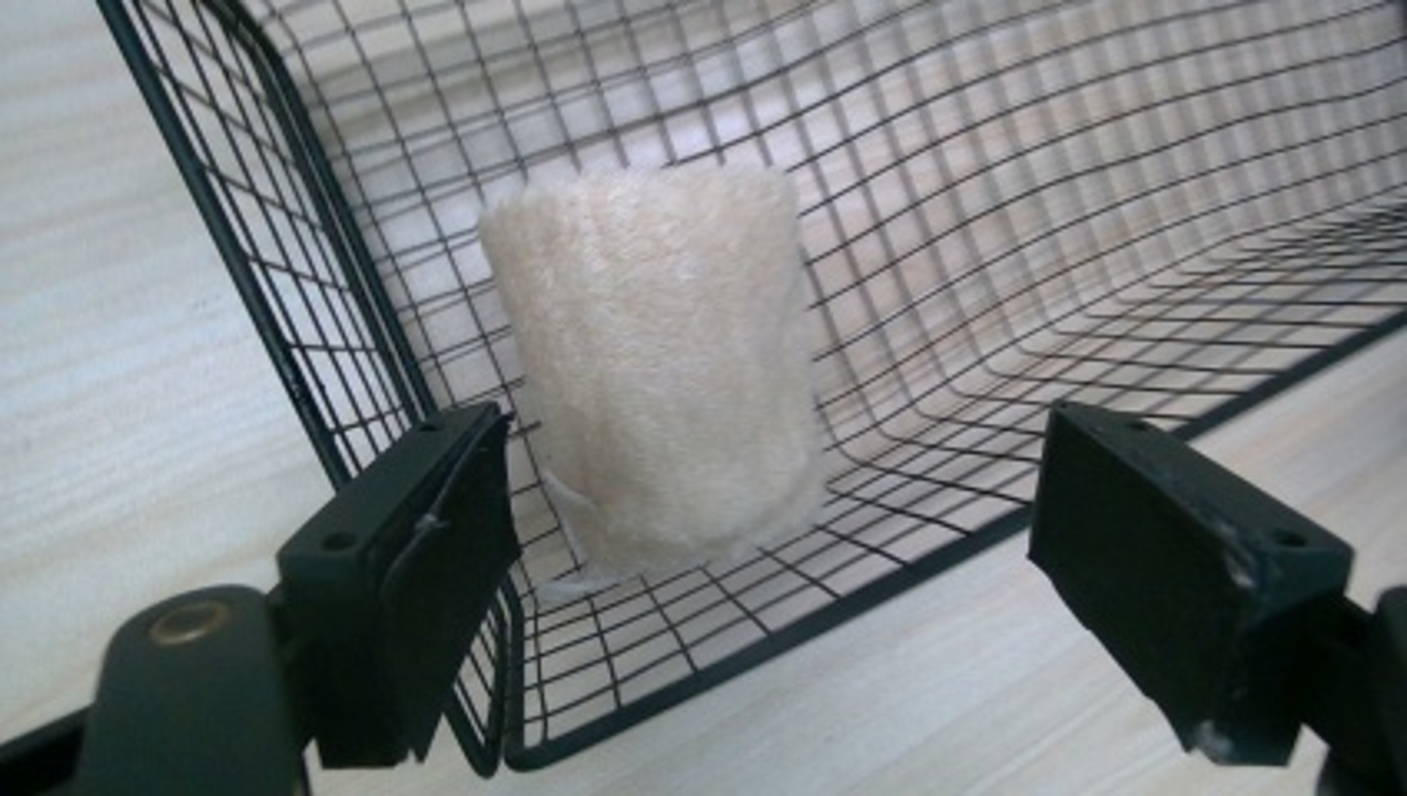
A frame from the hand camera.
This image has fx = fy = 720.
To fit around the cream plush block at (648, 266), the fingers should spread six centimetres.
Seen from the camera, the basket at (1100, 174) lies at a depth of twenty-three centimetres.
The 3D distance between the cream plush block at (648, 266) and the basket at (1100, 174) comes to eighteen centimetres.
